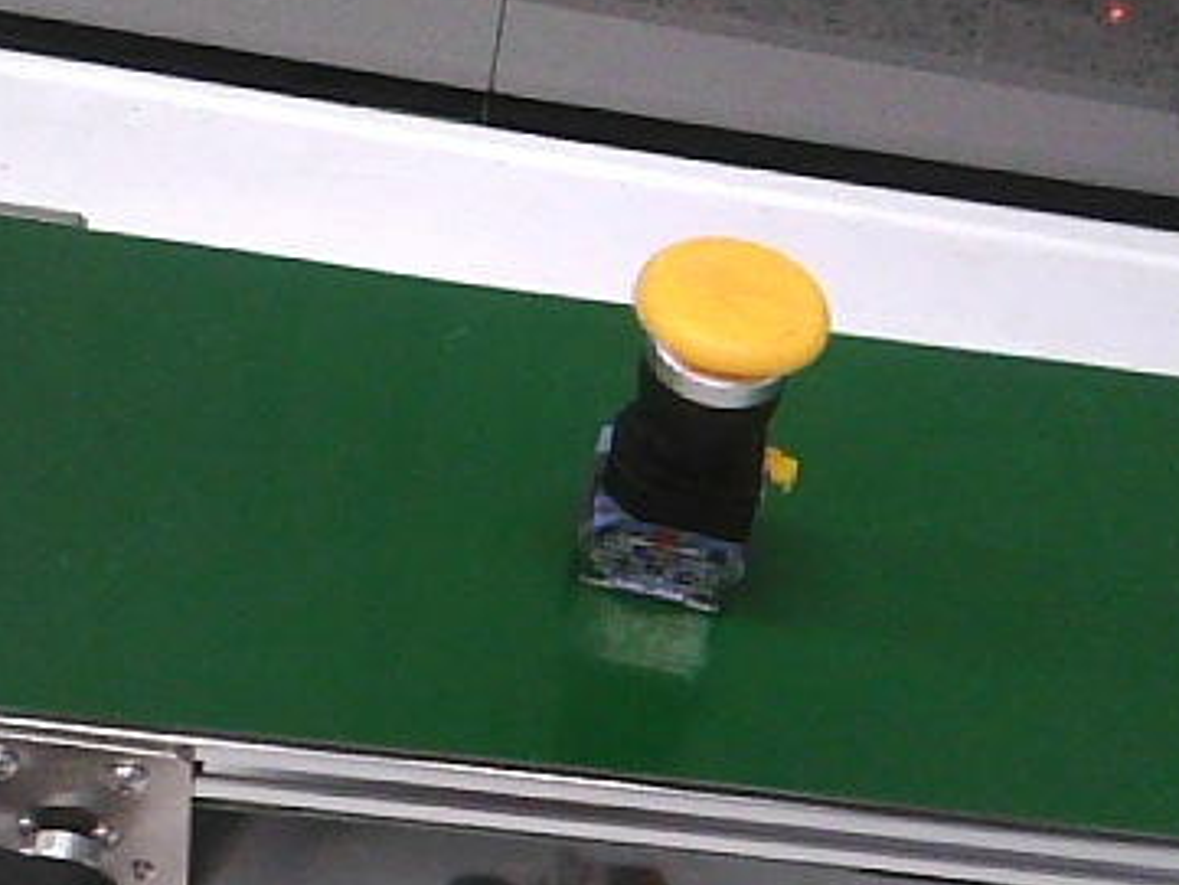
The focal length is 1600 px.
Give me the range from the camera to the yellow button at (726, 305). 30.3 cm
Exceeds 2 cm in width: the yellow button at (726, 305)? yes
